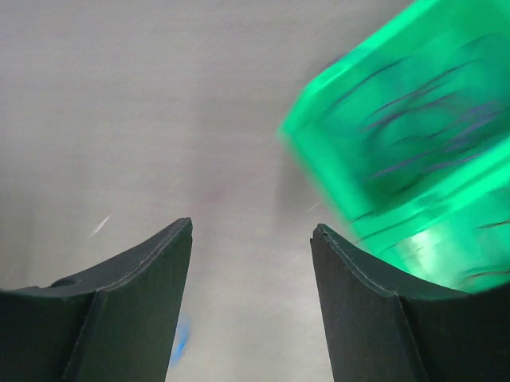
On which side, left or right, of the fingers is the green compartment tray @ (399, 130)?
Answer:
right
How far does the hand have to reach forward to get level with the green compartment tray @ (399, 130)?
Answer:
~139mm
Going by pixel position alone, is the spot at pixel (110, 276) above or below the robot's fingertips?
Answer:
below
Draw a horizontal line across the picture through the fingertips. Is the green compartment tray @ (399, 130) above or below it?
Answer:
above
